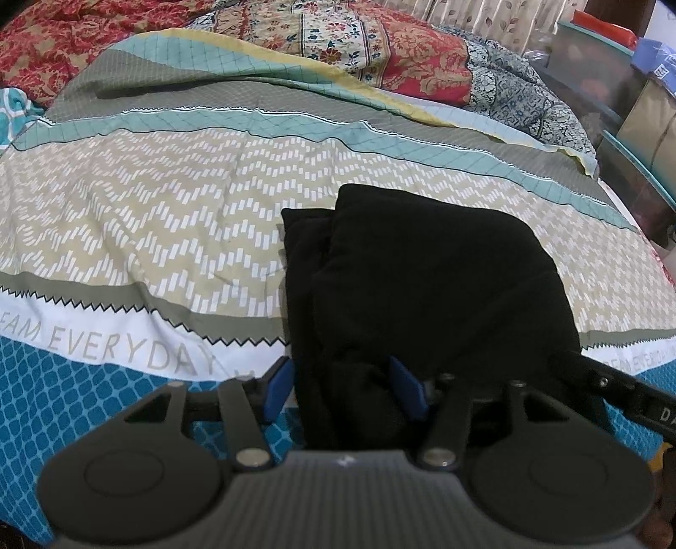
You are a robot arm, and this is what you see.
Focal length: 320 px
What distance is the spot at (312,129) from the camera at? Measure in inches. The estimated depth of the spot at (312,129) from the camera is 15.2 inches.
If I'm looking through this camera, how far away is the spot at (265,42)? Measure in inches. From the viewpoint of this photo, the spot at (265,42) is 17.6 inches away.
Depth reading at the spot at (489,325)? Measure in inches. The estimated depth of the spot at (489,325) from the camera is 6.1 inches.
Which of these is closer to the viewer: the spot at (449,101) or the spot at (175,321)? Of the spot at (175,321) and the spot at (449,101), the one nearer the lens is the spot at (175,321).
